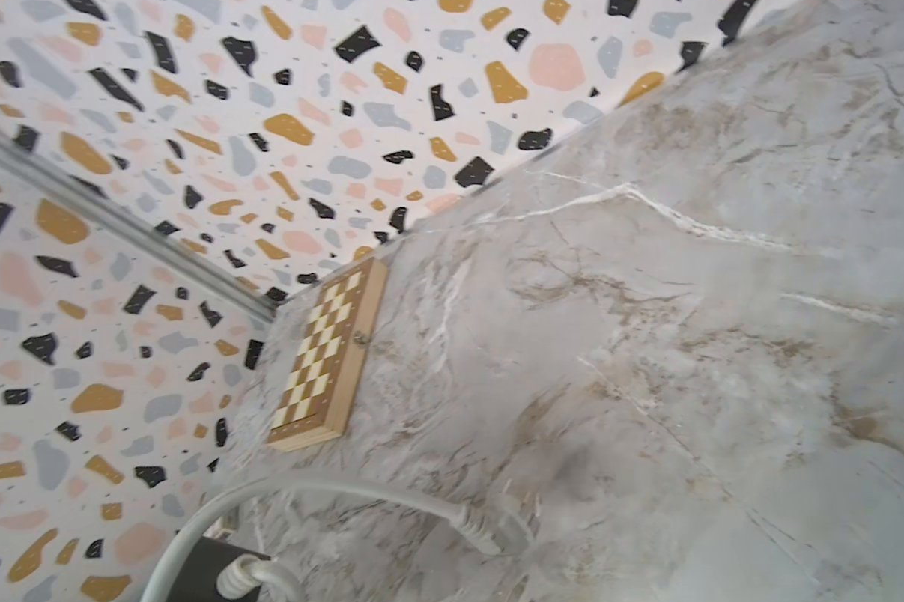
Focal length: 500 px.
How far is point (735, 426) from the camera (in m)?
0.317
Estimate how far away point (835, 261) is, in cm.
32.5
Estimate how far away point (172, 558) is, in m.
0.193
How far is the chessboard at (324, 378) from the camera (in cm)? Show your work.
Real size: about 25.1 cm
Opposite edges: (301, 448), (364, 259)
Apparent size = sqrt((364 - 301)^2 + (448 - 259)^2) = 199 px
Depth = focal length * real size / apparent size = 500 * 25.1 / 199 = 63.1 cm
